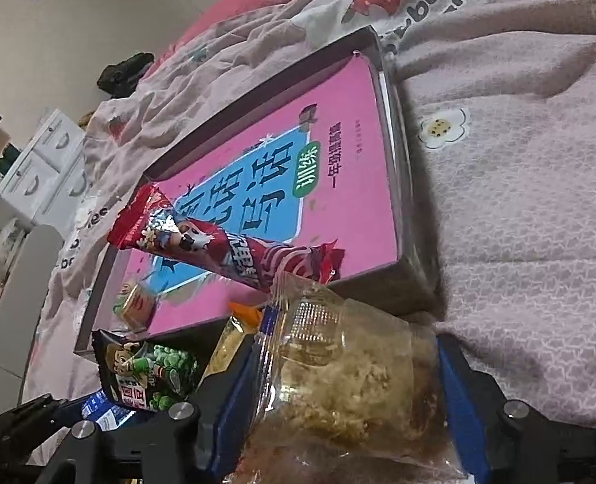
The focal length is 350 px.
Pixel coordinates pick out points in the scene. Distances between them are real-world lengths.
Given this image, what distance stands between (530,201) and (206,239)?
13.4 centimetres

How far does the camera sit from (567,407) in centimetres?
5.8

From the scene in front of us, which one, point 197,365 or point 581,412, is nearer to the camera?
point 581,412

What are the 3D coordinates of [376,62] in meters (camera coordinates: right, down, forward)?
(0.054, -0.135, 0.234)

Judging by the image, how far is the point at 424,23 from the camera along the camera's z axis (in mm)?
213

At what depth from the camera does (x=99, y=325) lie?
0.952ft

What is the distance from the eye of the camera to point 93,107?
1.860 m

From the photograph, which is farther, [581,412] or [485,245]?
[485,245]

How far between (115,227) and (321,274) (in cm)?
10.9

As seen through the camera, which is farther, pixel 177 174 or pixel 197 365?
pixel 177 174

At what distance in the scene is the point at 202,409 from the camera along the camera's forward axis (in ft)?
0.262

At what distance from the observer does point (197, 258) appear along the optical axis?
155 mm

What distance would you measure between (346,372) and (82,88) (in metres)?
2.453

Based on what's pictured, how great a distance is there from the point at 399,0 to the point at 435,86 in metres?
0.131

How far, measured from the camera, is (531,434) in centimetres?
5.6

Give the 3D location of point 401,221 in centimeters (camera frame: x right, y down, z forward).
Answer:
(3.5, -0.7, 11.7)

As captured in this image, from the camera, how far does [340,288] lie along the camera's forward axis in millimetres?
120

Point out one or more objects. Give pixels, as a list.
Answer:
- clear-wrapped crumb cake [354,388]
